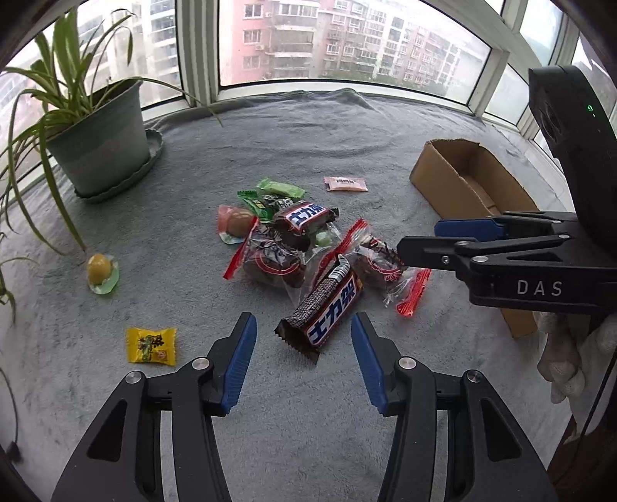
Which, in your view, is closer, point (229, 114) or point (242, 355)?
point (242, 355)

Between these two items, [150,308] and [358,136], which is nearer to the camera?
[150,308]

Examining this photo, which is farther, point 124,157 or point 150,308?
point 124,157

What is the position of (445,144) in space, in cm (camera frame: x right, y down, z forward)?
(19.2, -15.2, 25.3)

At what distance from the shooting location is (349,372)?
0.157 m

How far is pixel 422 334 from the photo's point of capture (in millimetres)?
177

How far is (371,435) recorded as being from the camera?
0.131m

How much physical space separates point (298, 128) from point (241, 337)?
322 millimetres

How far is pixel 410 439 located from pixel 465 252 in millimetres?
90

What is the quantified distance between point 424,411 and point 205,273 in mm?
182

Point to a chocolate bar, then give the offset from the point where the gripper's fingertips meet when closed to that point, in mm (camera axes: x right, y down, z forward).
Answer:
(324,309), offset (14, 0, 26)

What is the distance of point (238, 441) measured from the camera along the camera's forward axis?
122mm

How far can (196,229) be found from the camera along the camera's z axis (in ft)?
0.683

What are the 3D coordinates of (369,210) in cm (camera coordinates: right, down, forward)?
(7.0, -4.9, 24.4)

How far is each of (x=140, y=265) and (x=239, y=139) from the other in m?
0.211

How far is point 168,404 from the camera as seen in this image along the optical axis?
0.061 metres

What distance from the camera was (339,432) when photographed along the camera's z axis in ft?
0.436

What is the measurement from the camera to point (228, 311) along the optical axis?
17.3 cm
